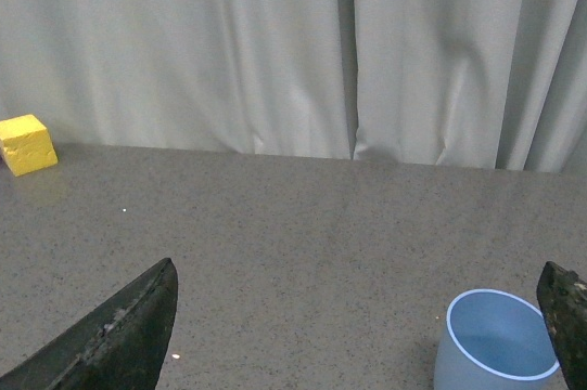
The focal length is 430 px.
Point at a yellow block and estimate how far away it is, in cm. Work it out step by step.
Pixel: (23, 138)
Opposite edges: (15, 118), (32, 170)
Size in pixels = sqrt((32 - 15)**2 + (170 - 118)**2) = 55 px
Real size ~ 7.8 cm
Depth = focal length * real size / size in pixels = 430 * 7.8 / 55 = 61.0 cm
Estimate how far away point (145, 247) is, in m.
0.497
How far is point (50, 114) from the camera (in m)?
0.677
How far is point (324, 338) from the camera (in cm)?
40.1
